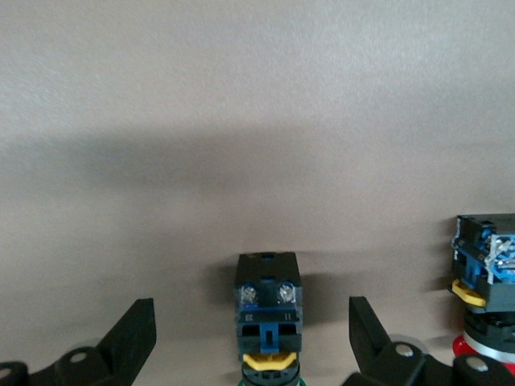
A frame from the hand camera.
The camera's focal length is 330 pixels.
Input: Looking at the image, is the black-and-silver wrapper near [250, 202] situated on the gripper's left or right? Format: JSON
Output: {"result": null}
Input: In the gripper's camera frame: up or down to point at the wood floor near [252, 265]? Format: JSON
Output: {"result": null}
